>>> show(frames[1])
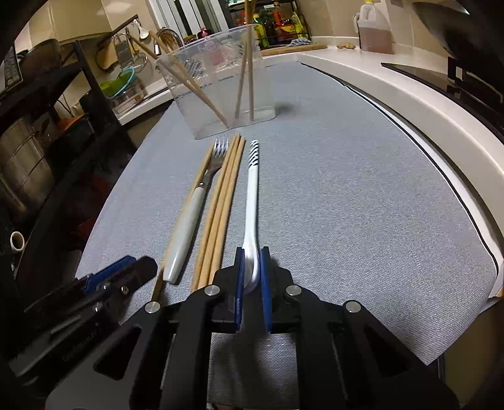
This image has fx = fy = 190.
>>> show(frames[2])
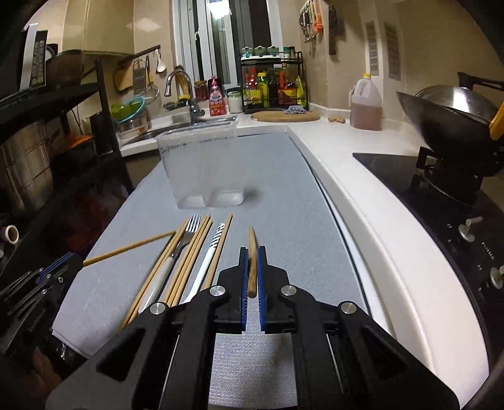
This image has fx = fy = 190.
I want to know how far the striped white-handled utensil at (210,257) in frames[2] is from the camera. 10.5 in
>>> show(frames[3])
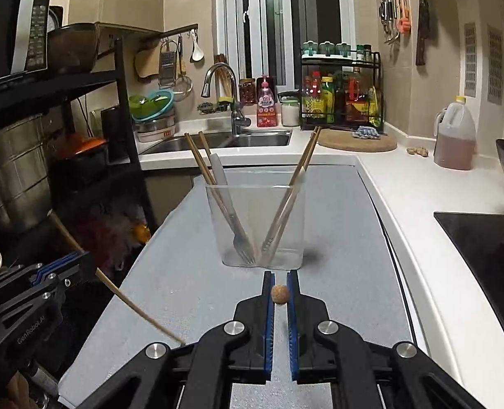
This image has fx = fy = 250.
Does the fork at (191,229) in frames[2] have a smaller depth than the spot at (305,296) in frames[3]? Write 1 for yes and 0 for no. 0
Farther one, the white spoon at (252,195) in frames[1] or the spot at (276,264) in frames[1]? the white spoon at (252,195) in frames[1]
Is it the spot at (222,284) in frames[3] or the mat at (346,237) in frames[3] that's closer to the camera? the spot at (222,284) in frames[3]
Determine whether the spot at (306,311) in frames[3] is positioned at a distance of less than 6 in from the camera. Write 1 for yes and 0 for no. 1
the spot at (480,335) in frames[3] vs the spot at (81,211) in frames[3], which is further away the spot at (81,211) in frames[3]
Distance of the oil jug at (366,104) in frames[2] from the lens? 23.9 in
